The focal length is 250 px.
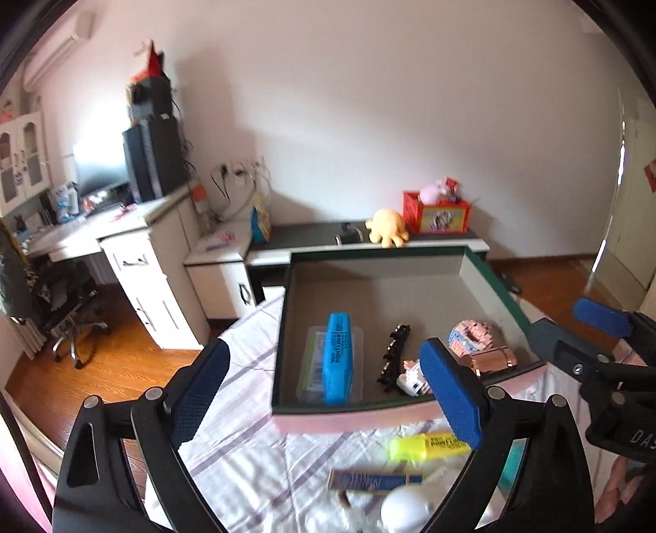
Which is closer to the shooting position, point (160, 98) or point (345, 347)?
point (345, 347)

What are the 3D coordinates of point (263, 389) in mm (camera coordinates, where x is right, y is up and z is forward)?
(-61, -122, 234)

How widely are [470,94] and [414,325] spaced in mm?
1412

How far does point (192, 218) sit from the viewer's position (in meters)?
1.086

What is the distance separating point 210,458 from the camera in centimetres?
16.4

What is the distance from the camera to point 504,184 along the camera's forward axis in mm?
1232

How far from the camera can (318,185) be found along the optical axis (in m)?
1.231

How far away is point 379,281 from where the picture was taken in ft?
1.214

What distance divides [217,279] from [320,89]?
1001 millimetres

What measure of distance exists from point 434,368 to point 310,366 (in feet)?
0.491

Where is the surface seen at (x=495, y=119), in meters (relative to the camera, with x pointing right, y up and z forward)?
(1.010, 0.884, 1.017)

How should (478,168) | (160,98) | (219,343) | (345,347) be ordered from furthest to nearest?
(478,168) → (160,98) → (345,347) → (219,343)

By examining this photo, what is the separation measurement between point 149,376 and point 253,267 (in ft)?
2.581

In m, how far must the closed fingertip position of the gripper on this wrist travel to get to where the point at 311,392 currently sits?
0.093

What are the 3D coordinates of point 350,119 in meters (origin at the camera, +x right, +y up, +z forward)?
(0.132, 0.724, 1.058)

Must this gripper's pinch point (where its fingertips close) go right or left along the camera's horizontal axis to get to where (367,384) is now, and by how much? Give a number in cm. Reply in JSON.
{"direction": "right", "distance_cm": 4.5}

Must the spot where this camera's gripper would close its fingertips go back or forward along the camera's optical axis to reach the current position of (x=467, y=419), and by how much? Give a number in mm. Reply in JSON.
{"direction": "back", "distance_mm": 70}

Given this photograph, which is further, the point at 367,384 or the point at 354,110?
the point at 354,110

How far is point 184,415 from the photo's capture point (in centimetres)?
6.2

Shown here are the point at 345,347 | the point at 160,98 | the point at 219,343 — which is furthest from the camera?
the point at 160,98

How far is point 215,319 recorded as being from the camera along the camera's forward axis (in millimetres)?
1202

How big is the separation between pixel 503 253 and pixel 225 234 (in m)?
1.835

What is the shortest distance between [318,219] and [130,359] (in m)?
1.314

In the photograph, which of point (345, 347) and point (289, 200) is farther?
point (289, 200)

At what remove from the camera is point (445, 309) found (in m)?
0.312

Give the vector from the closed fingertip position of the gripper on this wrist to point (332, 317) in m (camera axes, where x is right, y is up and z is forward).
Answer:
(0.010, -0.013, 0.127)

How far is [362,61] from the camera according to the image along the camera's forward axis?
0.892 meters
